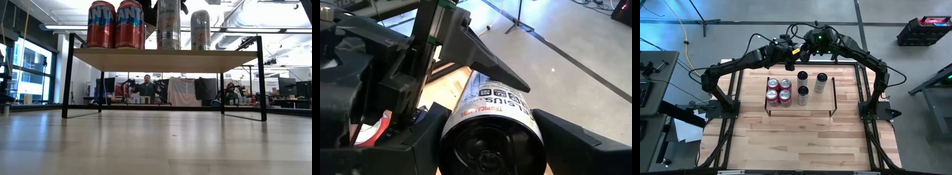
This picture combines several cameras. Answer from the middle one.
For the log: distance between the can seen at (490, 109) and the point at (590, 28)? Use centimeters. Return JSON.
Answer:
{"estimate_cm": 264.0}
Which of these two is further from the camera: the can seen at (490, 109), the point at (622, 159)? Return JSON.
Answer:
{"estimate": "can seen at (490, 109)"}
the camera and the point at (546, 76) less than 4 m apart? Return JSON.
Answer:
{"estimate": true}
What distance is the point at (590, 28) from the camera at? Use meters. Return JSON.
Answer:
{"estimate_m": 2.099}
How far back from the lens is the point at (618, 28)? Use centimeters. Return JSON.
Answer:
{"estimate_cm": 205.6}
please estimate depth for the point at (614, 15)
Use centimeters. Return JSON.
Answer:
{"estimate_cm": 217.0}
